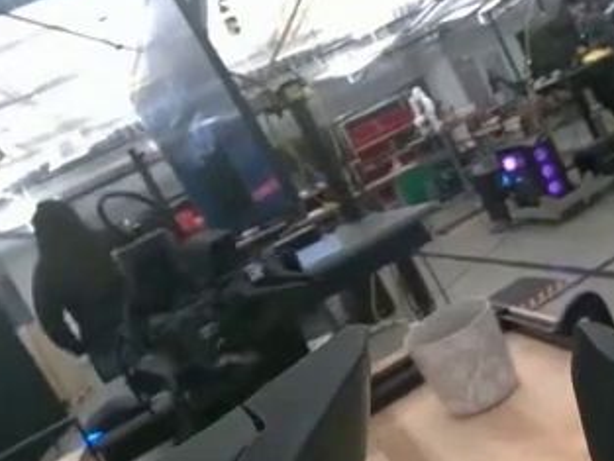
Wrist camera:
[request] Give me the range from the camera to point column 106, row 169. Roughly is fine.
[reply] 453 cm
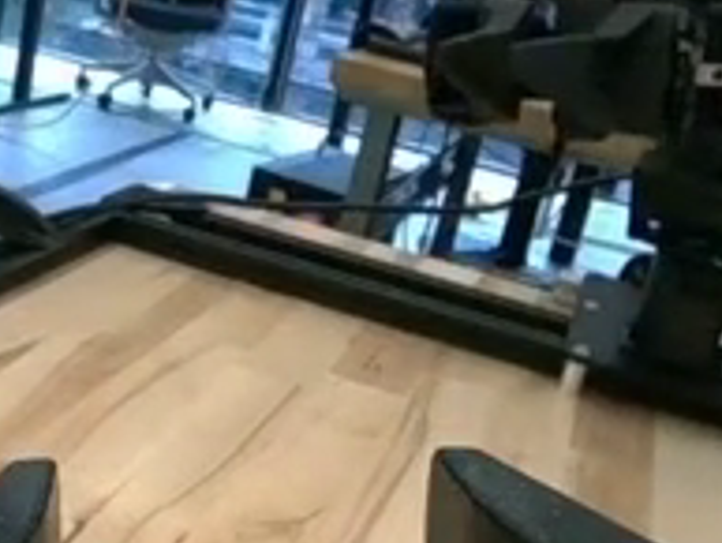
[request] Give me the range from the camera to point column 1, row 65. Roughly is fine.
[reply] 537 cm
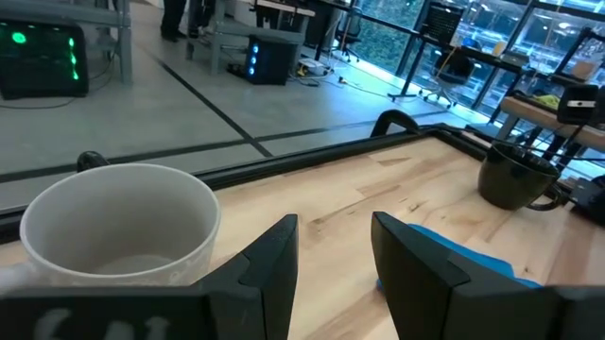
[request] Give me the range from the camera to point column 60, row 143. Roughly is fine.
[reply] 176 cm
